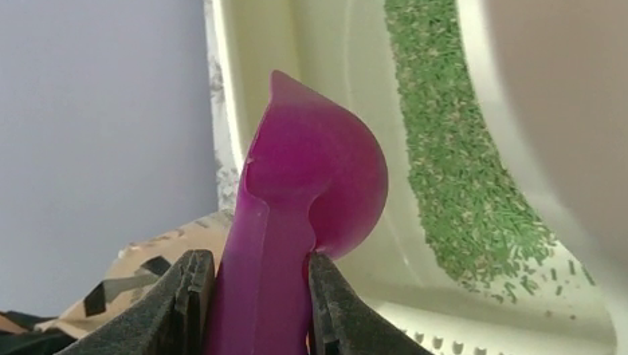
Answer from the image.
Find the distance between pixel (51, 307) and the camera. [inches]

Approx. 34.9 inches.

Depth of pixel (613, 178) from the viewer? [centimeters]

Approx. 16.2 centimeters.

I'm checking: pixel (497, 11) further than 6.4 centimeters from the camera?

Yes.

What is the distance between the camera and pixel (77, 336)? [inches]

Approx. 18.0 inches.

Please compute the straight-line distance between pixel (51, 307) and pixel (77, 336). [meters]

Approx. 0.486 meters.

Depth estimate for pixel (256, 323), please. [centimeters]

Approx. 11.4 centimeters.

